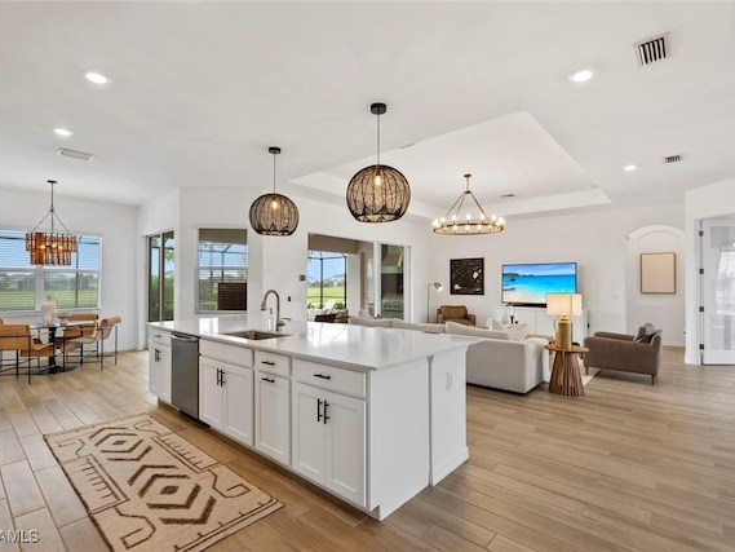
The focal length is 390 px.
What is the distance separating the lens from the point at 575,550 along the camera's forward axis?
1.99 metres

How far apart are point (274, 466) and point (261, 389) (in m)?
0.57

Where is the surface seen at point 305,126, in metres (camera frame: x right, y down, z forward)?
(-0.60, -1.45, 3.73)

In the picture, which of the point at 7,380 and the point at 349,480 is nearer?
the point at 349,480

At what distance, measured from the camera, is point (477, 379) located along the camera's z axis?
16.1 feet

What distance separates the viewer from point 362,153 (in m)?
4.52

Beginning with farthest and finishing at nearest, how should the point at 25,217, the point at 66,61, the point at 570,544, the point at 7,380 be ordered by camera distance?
the point at 25,217 → the point at 7,380 → the point at 66,61 → the point at 570,544

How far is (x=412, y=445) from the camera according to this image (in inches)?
96.8

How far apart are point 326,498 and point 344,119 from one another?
306 cm

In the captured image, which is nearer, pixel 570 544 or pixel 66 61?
pixel 570 544

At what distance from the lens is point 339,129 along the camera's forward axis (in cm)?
382

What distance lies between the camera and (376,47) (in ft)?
8.00

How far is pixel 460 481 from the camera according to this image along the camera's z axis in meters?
2.65

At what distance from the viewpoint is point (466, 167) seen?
19.0 feet

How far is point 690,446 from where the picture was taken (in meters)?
3.19

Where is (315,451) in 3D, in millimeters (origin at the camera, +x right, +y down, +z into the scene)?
(-327, 1106, 2430)

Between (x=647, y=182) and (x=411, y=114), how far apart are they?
441cm

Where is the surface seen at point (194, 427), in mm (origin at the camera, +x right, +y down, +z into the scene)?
(-1610, 1404, 3572)

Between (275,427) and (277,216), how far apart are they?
2073 millimetres

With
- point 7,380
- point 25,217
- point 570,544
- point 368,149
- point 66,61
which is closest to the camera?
point 570,544

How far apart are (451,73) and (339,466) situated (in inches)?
106

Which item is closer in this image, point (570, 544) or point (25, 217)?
point (570, 544)

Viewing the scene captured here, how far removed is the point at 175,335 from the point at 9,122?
8.19 feet
